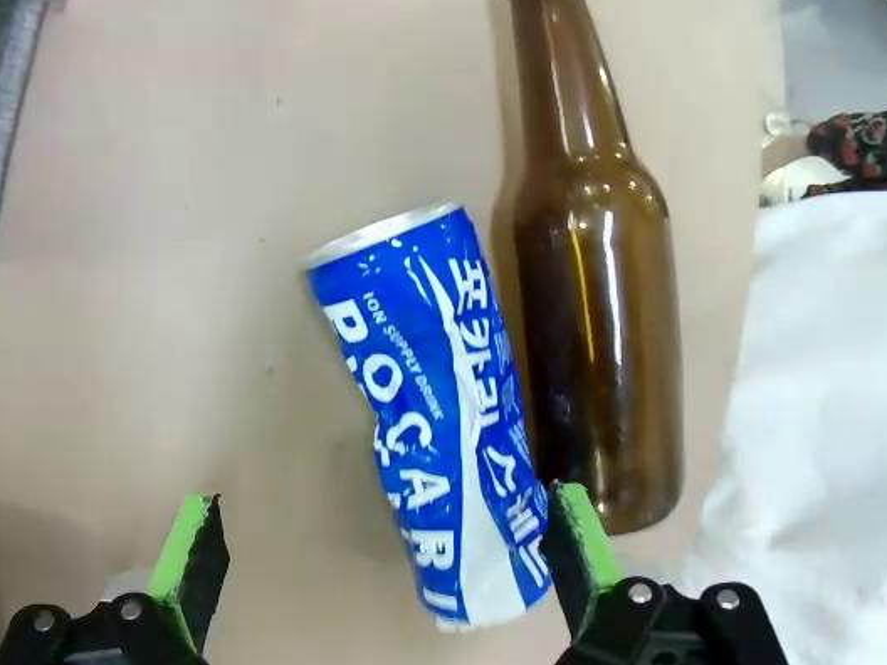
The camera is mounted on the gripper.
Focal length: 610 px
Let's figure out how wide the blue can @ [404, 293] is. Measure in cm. 4.6 cm or so.
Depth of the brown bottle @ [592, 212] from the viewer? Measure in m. The brown bottle @ [592, 212] sits about 0.171 m away.
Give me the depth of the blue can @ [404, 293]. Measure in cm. 15.7 cm.
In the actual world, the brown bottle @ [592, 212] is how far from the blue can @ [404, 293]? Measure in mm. I'd say 64 mm.
